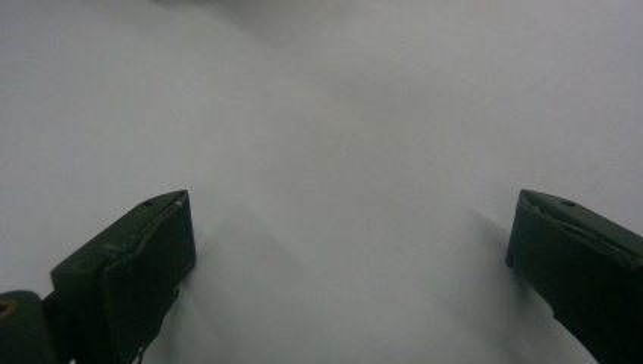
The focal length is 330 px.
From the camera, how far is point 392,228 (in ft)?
0.344

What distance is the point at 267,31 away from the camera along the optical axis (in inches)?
5.80

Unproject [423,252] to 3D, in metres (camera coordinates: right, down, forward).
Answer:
(0.032, 0.022, 0.101)

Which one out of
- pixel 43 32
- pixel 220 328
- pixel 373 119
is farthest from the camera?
pixel 43 32

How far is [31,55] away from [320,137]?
0.439ft

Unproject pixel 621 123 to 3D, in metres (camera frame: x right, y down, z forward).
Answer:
(0.112, -0.022, 0.123)

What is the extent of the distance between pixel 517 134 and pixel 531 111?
0.53 inches

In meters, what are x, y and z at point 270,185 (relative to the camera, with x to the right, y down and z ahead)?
(-0.017, 0.001, 0.112)

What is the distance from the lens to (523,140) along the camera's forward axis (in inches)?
4.72

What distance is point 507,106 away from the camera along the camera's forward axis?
12.6 centimetres

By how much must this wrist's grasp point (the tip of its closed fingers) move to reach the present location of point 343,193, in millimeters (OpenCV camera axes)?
(-1, -3, -2)

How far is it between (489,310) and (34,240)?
14.1 centimetres

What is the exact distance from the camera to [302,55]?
5.51 inches

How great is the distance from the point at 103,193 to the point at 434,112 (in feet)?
0.399

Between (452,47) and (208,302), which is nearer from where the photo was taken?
(208,302)

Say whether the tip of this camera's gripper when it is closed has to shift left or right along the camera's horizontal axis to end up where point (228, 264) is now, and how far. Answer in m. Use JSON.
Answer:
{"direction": "left", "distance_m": 0.037}

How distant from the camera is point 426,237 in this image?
0.339 feet

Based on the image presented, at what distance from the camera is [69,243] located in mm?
104

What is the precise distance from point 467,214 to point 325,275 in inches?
1.97

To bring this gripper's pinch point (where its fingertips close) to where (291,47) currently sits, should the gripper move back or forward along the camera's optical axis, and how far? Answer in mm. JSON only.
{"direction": "forward", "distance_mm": 30}

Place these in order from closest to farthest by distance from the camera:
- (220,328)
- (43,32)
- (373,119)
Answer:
(220,328), (373,119), (43,32)

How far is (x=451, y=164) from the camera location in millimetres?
115

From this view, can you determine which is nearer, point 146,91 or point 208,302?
point 208,302

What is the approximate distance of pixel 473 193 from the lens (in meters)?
0.110

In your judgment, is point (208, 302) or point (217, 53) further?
point (217, 53)

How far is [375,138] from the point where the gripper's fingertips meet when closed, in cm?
2.6

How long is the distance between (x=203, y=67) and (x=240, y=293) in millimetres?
94
